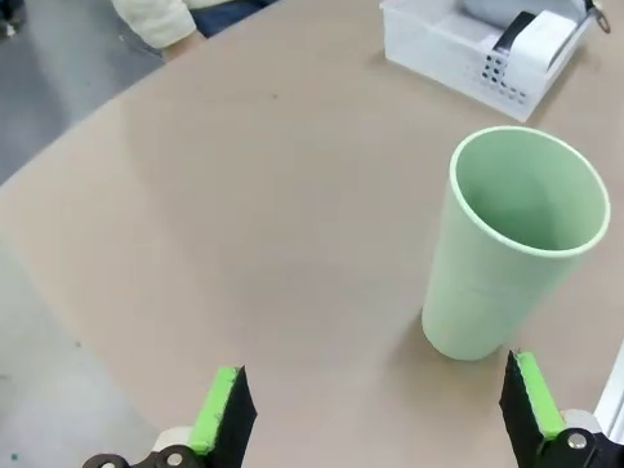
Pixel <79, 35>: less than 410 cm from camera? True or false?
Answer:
true
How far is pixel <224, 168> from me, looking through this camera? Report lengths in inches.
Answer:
17.9 in
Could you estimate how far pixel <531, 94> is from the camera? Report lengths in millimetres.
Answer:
452 mm
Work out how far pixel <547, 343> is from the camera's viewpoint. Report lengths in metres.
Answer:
0.333 m
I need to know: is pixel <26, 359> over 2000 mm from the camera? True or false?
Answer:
false
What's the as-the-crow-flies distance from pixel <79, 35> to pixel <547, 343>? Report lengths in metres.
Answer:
2.813 m
